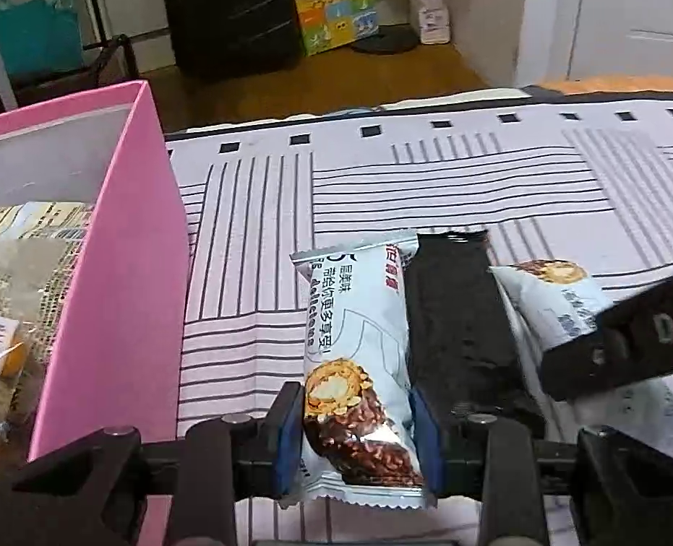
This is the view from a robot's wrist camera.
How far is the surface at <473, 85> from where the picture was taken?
136.1 cm
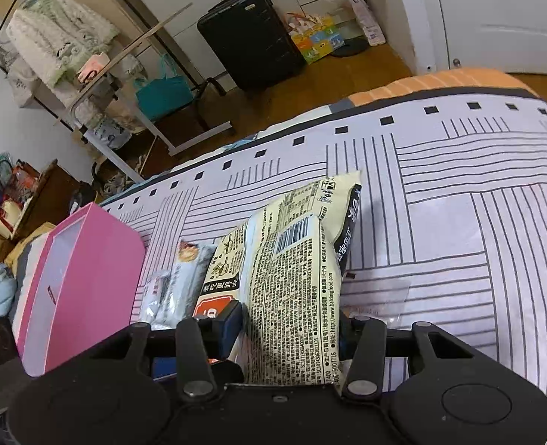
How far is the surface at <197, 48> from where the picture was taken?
129.4 cm
